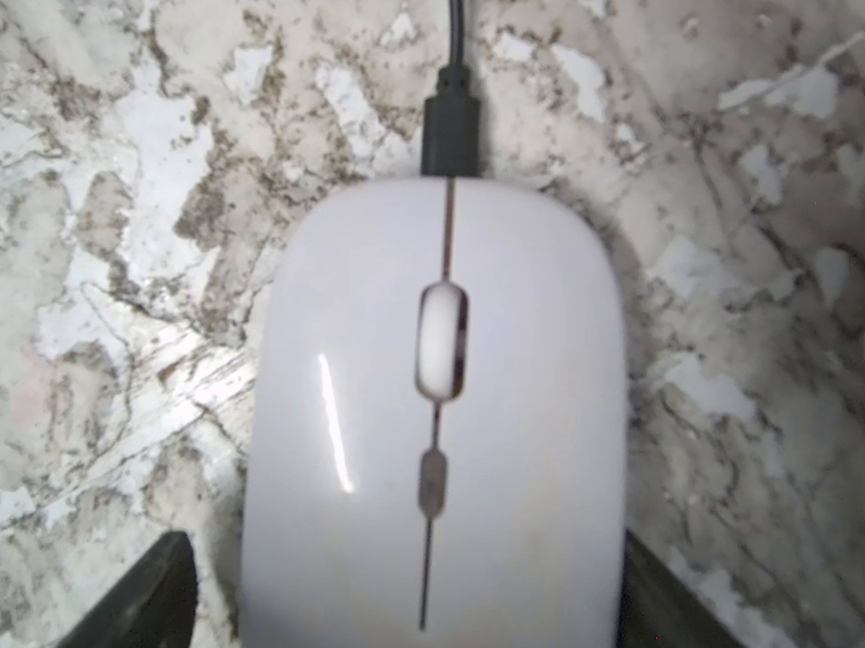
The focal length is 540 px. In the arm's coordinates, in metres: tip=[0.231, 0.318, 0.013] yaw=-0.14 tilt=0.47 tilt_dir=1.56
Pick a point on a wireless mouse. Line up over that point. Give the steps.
Wireless mouse: at (439, 407)
Spot straight below the gripper: (382, 567)
Offset right in the image ~ 0.010 m
Offset up in the image ~ 0.032 m
Image right, in the arm's axes = (cos(yaw), sin(yaw)) = (cos(-0.14), sin(-0.14)) = (0.990, -0.140)
Image up, in the arm's axes = (-sin(yaw), cos(yaw)) = (0.140, 0.990)
Move = offset right * image right + offset up * image up = 0.010 * (0.990, -0.140) + 0.032 * (0.140, 0.990) = (0.014, 0.030) m
New position = tip + move = (0.231, 0.318) + (0.014, 0.030) = (0.245, 0.348) m
Distance to move = sqrt(0.014**2 + 0.030**2) = 0.033 m
Already lined up (within 0.02 m)? 0.033 >= 0.02, so no
